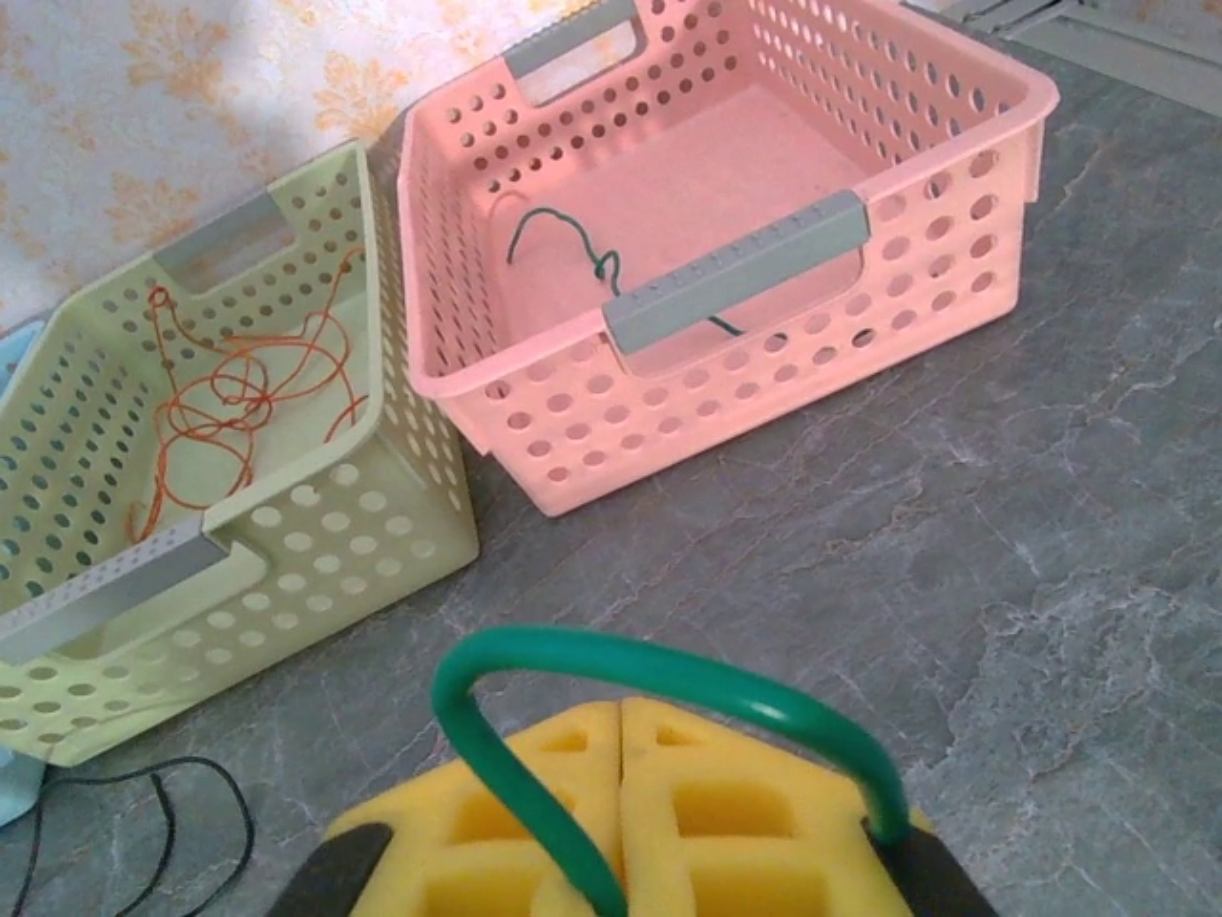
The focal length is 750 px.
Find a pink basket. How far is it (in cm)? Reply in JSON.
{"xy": [808, 172], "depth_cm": 37.2}
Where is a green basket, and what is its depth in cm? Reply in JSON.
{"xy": [121, 631], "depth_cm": 25.4}
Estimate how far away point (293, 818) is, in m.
0.249
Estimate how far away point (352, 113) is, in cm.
43.8
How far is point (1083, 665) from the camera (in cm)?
18.8
